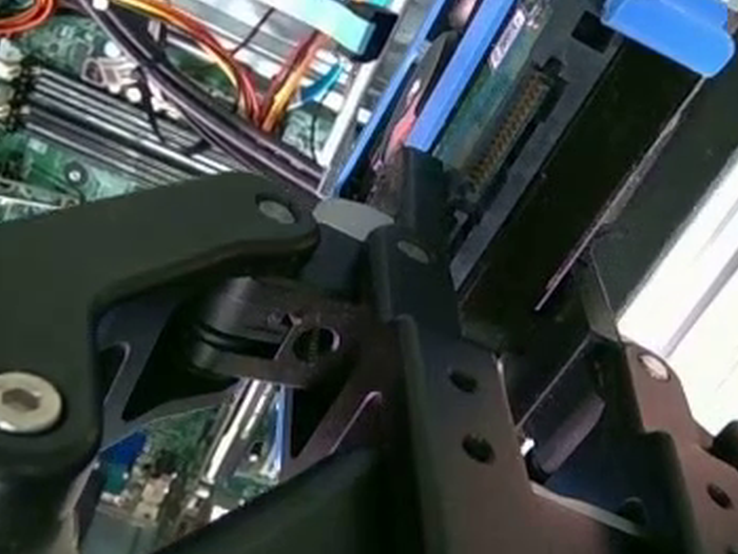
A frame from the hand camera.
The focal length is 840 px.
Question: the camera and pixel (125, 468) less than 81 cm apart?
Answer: yes

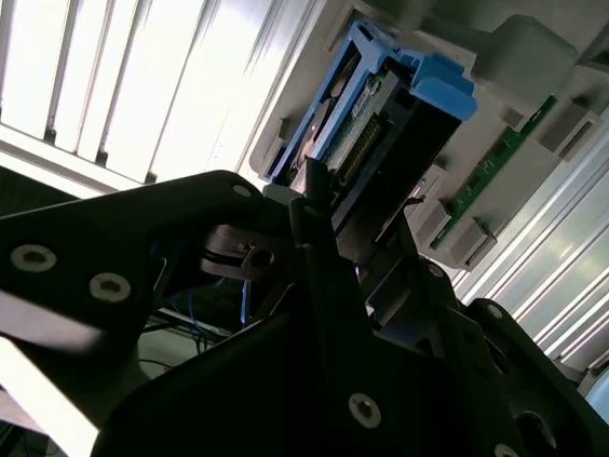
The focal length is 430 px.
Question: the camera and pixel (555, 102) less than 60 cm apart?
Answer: yes

